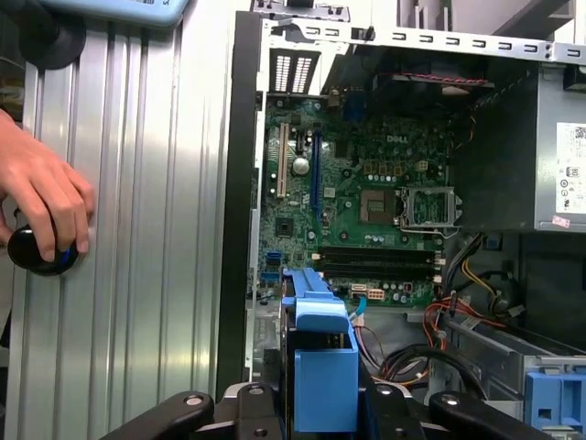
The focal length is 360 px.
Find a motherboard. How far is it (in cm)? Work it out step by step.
Position in the image: (351, 185)
Endpoints: (350, 301), (360, 115)
Apparent span = √((360 − 350)² + (301 − 115)²) = 186 px
True span ≈ 22.5 cm
Depth = focal length × true span / apparent span = 360 × 22.5 / 186 = 43.5 cm
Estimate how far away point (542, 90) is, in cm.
30.9
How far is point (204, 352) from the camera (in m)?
0.44
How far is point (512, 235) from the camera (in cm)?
45.9
